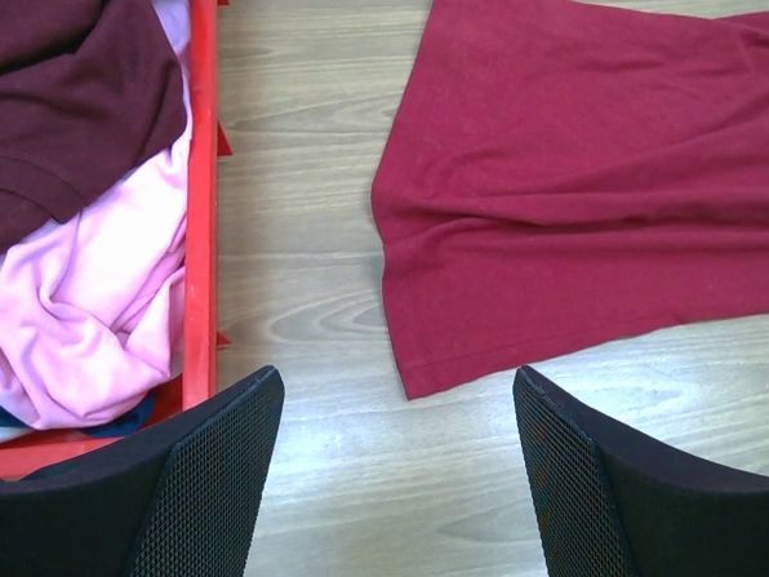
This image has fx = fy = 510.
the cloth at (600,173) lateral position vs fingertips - 6 in to the right
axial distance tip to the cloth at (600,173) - 10 in
